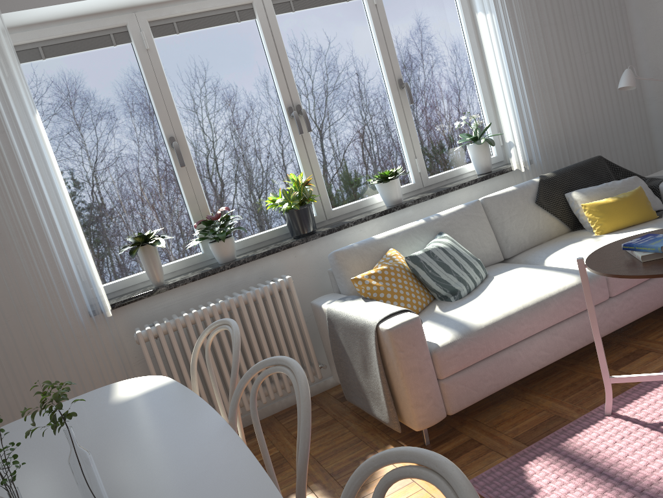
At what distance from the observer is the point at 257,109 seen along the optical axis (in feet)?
11.7

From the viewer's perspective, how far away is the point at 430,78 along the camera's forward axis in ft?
13.2

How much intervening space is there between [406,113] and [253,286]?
63.2 inches

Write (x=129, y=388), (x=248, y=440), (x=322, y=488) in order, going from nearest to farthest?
(x=129, y=388) → (x=322, y=488) → (x=248, y=440)

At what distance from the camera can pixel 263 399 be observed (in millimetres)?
3156

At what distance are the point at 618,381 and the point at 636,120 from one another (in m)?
2.75

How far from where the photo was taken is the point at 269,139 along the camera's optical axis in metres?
3.59

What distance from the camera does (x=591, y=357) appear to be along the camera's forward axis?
2.94 m

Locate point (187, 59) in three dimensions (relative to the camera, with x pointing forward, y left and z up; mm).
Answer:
(3377, 847, 1173)

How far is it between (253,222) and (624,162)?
2805mm

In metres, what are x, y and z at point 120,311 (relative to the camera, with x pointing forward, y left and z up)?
(3.06, 1.12, -0.28)

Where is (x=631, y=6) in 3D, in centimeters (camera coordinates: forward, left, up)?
(428, -224, 188)

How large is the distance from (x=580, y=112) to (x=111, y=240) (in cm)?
328

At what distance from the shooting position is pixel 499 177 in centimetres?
396

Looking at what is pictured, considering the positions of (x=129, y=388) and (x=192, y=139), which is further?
(x=192, y=139)

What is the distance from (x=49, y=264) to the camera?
2843 mm

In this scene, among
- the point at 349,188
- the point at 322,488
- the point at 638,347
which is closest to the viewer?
the point at 322,488

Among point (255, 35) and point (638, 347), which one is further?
point (255, 35)

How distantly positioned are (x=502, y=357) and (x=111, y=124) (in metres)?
2.43

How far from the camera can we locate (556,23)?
397cm

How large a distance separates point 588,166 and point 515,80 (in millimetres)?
754

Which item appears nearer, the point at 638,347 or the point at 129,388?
the point at 129,388

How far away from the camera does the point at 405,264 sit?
3085 millimetres
